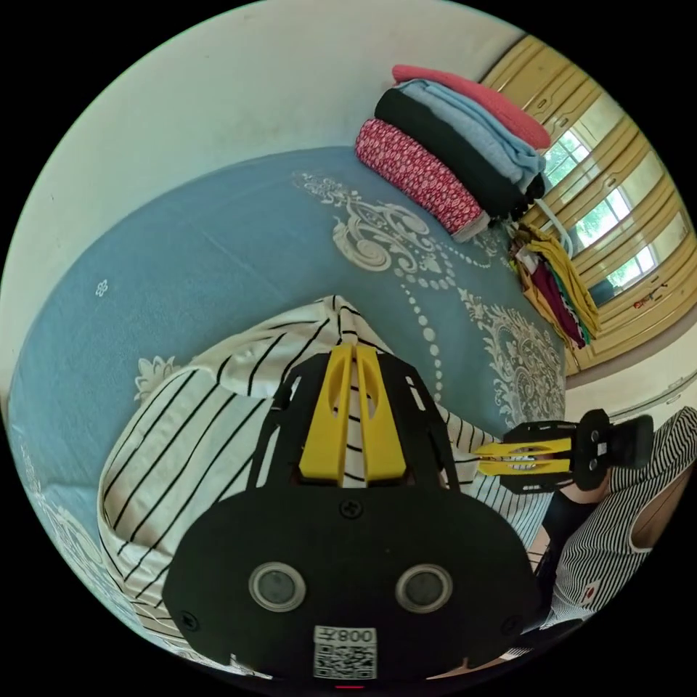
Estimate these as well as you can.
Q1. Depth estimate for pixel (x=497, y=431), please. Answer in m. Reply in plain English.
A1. Pixel (x=497, y=431) sits 0.296 m from the camera.

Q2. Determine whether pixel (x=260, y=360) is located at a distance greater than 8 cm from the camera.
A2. yes

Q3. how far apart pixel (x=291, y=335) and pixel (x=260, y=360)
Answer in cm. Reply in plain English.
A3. Pixel (x=291, y=335) and pixel (x=260, y=360) sit about 4.4 cm from each other.

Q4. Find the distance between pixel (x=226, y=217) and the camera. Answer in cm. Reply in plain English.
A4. From the viewpoint of this photo, pixel (x=226, y=217) is 25.1 cm away.

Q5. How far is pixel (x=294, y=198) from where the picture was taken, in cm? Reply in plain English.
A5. From the lens, pixel (x=294, y=198) is about 31.4 cm away.

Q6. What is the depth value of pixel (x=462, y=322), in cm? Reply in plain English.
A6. Pixel (x=462, y=322) has a depth from the camera of 34.7 cm.

